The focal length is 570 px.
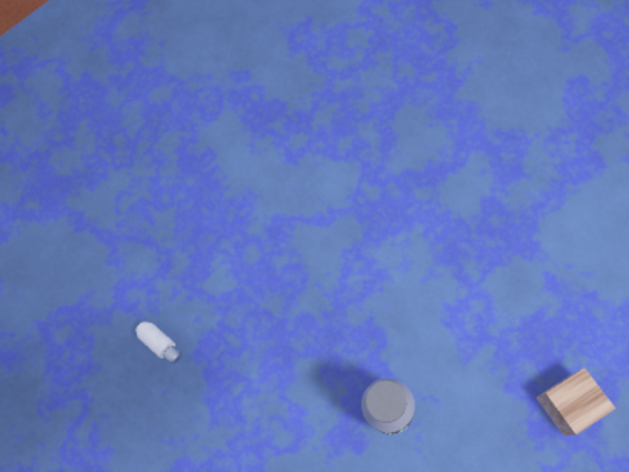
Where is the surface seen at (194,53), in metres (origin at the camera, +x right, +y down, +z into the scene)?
(-0.139, -0.212, 0.699)

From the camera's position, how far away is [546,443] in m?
0.48

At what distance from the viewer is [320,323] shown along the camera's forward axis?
556mm

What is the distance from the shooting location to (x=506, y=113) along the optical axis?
608 millimetres

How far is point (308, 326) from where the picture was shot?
55.7 centimetres

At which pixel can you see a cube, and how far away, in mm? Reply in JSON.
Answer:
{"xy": [575, 403], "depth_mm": 455}

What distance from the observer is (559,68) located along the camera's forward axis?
2.025 ft

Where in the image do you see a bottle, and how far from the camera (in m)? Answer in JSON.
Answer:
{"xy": [388, 406], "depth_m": 0.411}

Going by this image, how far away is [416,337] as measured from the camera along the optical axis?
53.7 centimetres

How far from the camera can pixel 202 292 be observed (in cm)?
58.8

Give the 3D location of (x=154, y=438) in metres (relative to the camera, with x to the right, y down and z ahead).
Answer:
(-0.153, 0.195, 0.541)

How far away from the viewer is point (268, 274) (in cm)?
58.4

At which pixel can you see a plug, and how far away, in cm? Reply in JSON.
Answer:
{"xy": [159, 342], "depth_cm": 55.6}
